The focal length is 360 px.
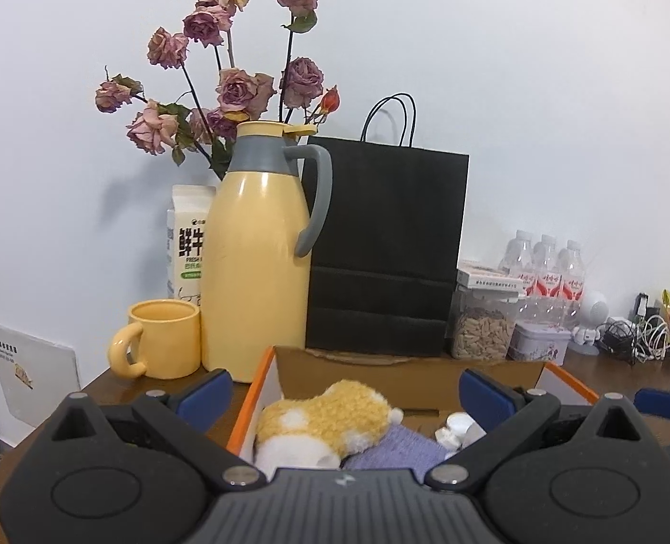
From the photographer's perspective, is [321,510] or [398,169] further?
[398,169]

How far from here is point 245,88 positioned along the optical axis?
1.319 ft

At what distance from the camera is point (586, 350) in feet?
1.978

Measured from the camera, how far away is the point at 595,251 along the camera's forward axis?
633 mm

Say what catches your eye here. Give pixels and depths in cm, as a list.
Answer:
- milk carton (189, 242): 47.2 cm
- yellow mug (158, 344): 37.7 cm
- black paper bag (387, 251): 53.7 cm
- yellow thermos jug (258, 261): 39.2 cm

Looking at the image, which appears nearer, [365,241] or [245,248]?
[245,248]

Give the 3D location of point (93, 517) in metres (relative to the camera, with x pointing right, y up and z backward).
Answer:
(-0.041, -0.040, -0.038)

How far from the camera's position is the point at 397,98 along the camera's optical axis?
584 millimetres

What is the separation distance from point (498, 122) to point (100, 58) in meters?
0.885

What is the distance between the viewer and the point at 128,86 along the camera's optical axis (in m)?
0.449

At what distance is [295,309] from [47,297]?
72.4cm

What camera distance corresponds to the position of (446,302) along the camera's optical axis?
0.539 metres

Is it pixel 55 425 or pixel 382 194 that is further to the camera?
pixel 382 194

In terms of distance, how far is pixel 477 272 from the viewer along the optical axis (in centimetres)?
52.1

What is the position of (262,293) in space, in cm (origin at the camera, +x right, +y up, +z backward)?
(-8.2, -2.4, -39.9)

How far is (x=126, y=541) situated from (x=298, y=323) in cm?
40.6

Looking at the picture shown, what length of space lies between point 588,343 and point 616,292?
0.165m

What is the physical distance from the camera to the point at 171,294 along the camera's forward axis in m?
0.489
